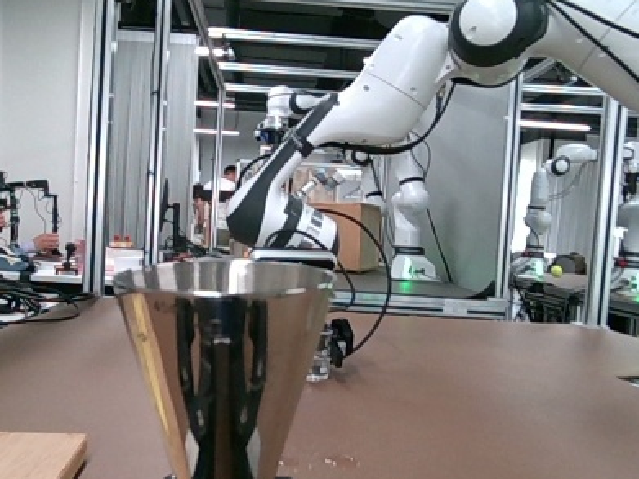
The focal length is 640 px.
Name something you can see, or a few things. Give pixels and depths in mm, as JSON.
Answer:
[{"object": "polished steel jigger", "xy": [223, 399], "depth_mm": 112}]

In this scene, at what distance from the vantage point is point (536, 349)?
1138mm

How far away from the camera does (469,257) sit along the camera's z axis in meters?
2.57

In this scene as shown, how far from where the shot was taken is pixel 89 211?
1432mm

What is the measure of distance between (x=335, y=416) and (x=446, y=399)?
0.17m

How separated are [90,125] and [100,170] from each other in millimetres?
108

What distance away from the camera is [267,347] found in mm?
112

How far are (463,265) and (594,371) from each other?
1681 millimetres

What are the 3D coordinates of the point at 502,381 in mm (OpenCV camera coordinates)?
(239, 188, 844)

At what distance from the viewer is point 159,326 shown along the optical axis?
111mm

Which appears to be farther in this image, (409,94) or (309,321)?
(409,94)

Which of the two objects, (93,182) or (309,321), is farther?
(93,182)

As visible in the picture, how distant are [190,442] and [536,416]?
2.095ft

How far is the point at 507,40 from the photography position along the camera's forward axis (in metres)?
0.81

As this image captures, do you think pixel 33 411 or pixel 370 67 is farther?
pixel 370 67

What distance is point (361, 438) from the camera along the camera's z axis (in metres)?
0.56

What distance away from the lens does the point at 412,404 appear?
0.69m

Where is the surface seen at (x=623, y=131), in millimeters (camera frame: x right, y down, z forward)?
(682, -241, 1497)
